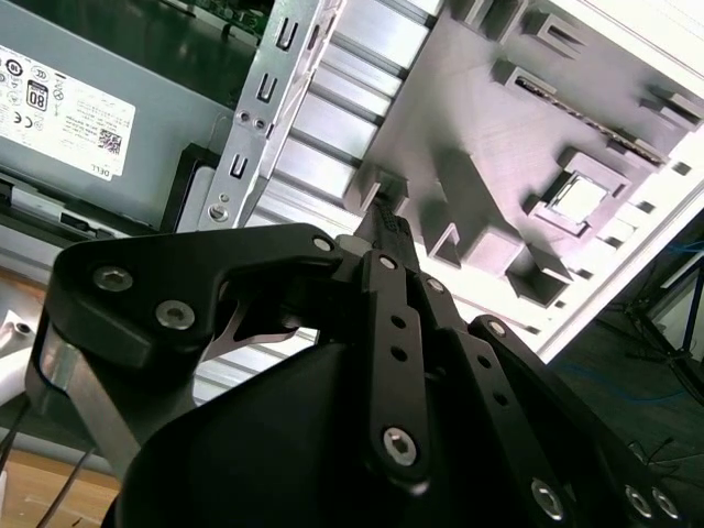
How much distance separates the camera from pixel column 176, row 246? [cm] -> That's 9.0 centimetres.
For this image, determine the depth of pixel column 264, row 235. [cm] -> 10.9 centimetres.
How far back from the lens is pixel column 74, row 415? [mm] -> 82 millimetres from the camera.
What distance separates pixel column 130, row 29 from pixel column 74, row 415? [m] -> approx 0.305 metres
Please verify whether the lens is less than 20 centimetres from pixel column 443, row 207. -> no
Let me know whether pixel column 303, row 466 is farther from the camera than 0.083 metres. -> no
